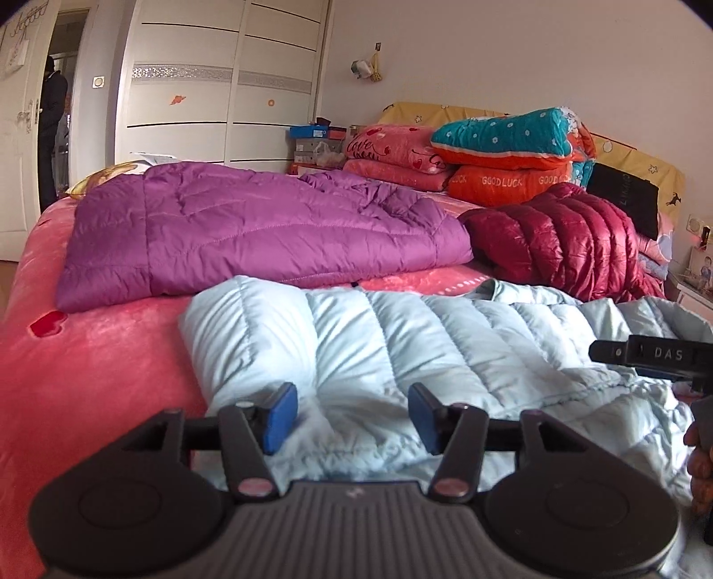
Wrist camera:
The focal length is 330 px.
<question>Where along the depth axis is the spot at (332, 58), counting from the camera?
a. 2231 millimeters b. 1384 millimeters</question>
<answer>a</answer>
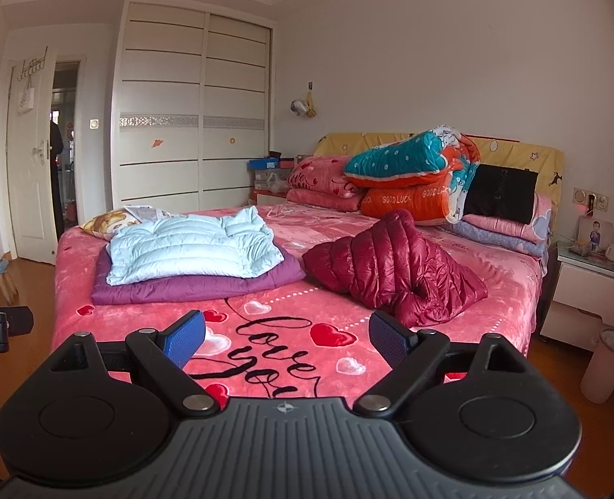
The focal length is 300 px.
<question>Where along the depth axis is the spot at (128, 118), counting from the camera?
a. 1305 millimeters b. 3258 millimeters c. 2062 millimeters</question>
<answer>c</answer>
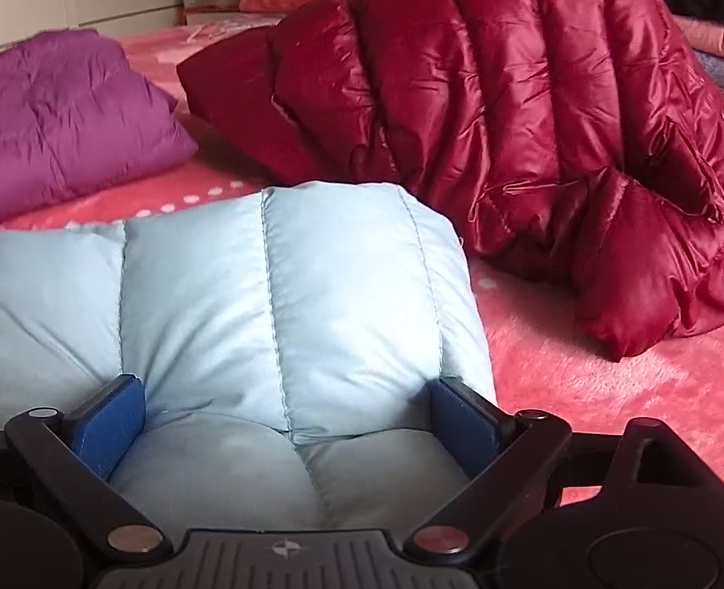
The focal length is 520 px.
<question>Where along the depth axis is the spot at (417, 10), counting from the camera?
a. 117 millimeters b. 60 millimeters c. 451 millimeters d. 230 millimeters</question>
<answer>d</answer>
